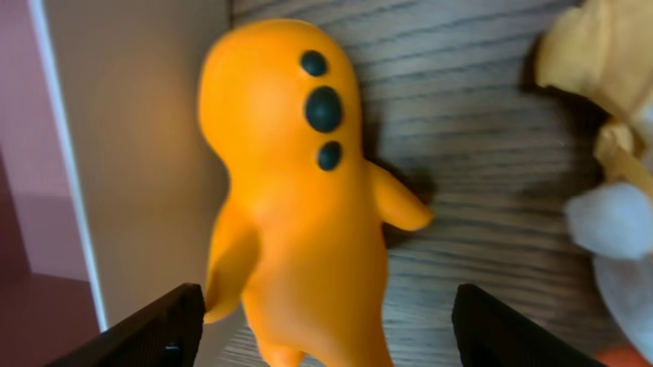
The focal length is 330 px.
**Question:** Which object, the surface at (420, 104) or the surface at (238, 229), has more distance to the camera? Tell me briefly.
**Answer:** the surface at (420, 104)

**Question:** Which object, the surface at (265, 207) or the surface at (19, 261), has more distance to the camera? Tell me briefly.
**Answer:** the surface at (19, 261)

**Question:** Which object, the surface at (517, 211) or the surface at (253, 317), has more distance to the camera? Tell me briefly.
**Answer:** the surface at (517, 211)

**Question:** What's the distance to the surface at (412, 114) from the camera position (cm)? Tell me briefly.
**Answer:** 15.1 centimeters from the camera.

